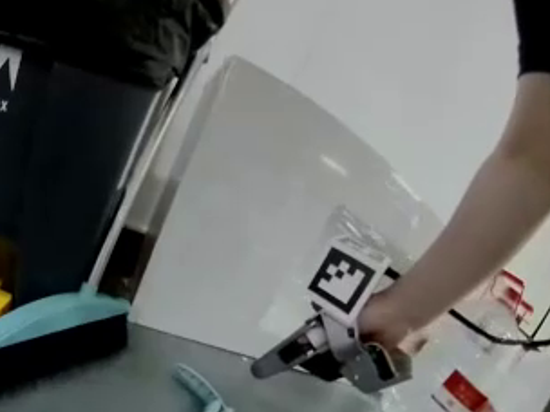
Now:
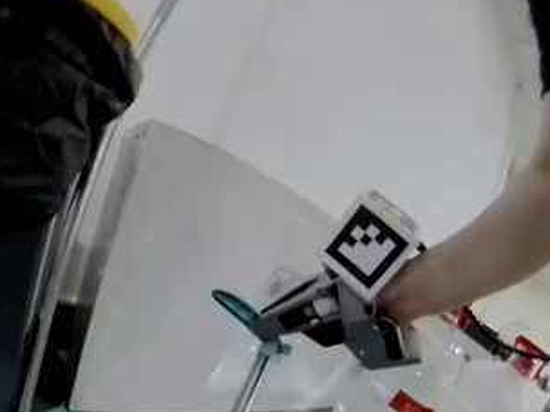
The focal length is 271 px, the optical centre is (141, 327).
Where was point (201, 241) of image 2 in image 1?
[270, 165]
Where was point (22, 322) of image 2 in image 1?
[117, 177]
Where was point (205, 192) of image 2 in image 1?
[275, 122]
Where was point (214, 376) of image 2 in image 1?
[268, 316]
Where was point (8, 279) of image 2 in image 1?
[116, 129]
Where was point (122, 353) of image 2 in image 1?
[186, 266]
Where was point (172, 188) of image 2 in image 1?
[247, 114]
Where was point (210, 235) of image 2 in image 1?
[278, 161]
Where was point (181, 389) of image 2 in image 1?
[236, 322]
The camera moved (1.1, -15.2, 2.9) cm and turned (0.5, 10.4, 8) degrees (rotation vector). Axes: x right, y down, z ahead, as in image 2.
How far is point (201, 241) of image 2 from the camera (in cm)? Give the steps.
Match in image 1: (270, 165)
Lens distortion: too large to triangulate
Depth by eye ≈ 37.2 cm
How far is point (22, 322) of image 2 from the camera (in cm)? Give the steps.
Match in image 1: (117, 177)
Lens distortion: too large to triangulate
Depth by eye ≈ 24.3 cm
